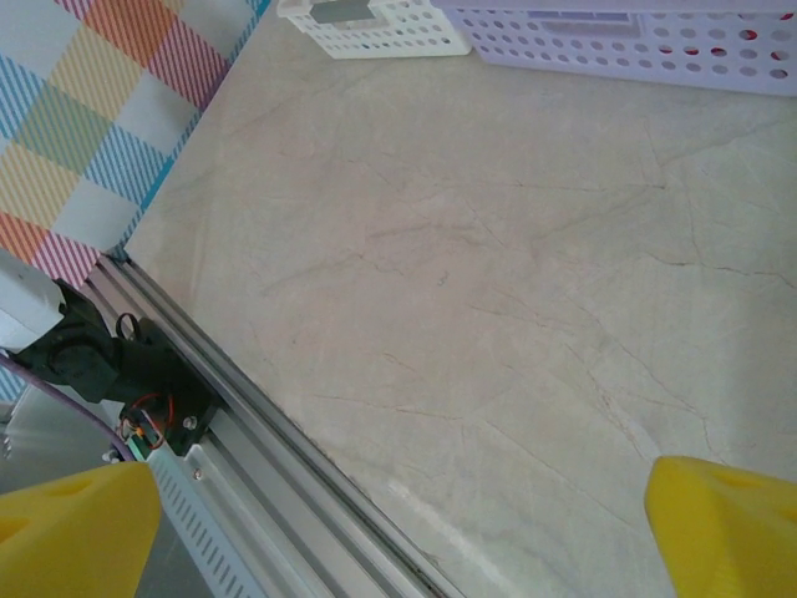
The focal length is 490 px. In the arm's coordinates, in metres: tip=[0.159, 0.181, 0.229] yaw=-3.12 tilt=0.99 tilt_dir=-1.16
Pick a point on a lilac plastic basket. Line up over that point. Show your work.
Lilac plastic basket: pixel (731, 44)
Going straight down, the gripper lands at: (608, 506)
Gap right in the picture ≈ 0.116 m
Gap up in the picture ≈ 0.234 m
Picture right, in the arm's axes = (cos(yaw), sin(yaw)) = (cos(-3.12), sin(-3.12)) = (-1.000, -0.022)
Picture up, in the arm's axes = (-sin(yaw), cos(yaw)) = (0.022, -1.000)
Move = gap right · picture right + gap up · picture up = 0.116 · (-1.000, -0.022) + 0.234 · (0.022, -1.000) = (-0.111, -0.237) m
Target = tip + move = (0.159, 0.181) + (-0.111, -0.237) = (0.048, -0.056) m
Length of the move = √((-0.111)² + (-0.237)²) = 0.262 m
Lined up already (within 0.02 m)? 0.262 ≥ 0.02, so no
